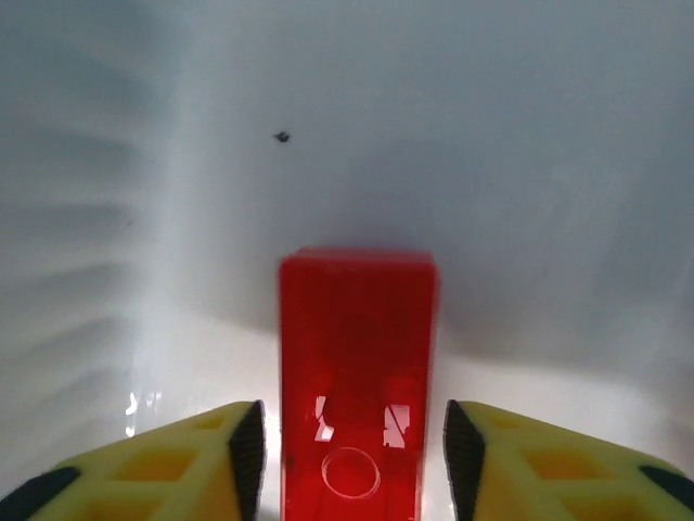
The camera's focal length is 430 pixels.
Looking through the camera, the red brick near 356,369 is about 0.088 m away.
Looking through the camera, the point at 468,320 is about 0.108 m away.
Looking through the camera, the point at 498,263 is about 0.105 m away.
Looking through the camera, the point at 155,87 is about 0.101 m away.
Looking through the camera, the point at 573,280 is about 0.103 m away.
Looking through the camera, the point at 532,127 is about 0.098 m away.
